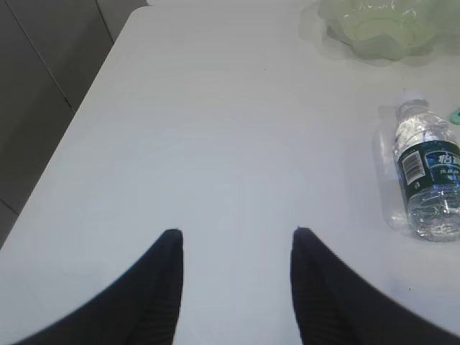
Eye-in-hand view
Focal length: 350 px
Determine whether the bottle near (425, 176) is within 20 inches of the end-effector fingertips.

yes

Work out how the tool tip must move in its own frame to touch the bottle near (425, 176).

right by 7.1 inches, down by 2.4 inches, forward by 8.2 inches

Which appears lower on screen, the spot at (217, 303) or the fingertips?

the spot at (217, 303)

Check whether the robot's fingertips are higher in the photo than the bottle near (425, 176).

no

